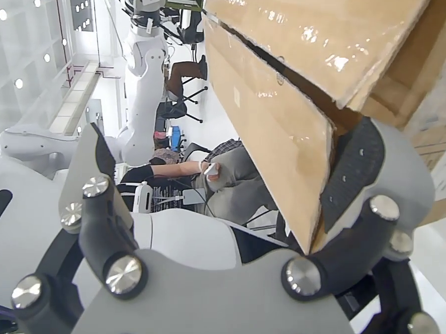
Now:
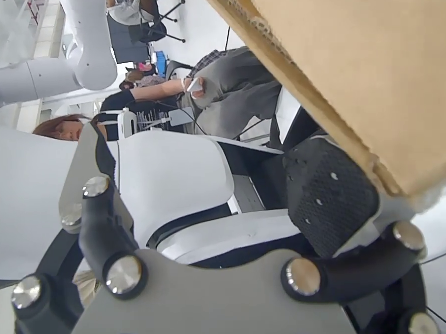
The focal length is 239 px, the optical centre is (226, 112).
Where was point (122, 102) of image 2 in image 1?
[142, 176]
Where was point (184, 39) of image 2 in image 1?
[201, 120]
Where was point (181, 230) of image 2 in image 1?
hidden
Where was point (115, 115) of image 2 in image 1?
[133, 187]
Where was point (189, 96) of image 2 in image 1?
[203, 178]
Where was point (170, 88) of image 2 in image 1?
[187, 168]
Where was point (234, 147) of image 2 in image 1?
[243, 235]
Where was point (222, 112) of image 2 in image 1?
[232, 198]
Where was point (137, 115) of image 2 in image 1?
[154, 190]
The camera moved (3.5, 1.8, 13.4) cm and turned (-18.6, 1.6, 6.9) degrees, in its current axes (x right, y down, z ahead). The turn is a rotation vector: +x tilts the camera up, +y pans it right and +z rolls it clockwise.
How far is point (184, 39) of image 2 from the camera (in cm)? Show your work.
Same point in image 1: (201, 120)
Lens distortion: small
Corrected for the turn = (201, 120) rotated by (18.6, -1.6, -6.9) degrees = (189, 44)
Disparity in x = 189 - 184 = 5 px, too small to triangulate
Depth by eye ≈ 340.5 cm
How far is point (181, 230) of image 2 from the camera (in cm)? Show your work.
Same point in image 1: hidden, so can't triangulate
Depth by eye ≈ 37.4 cm
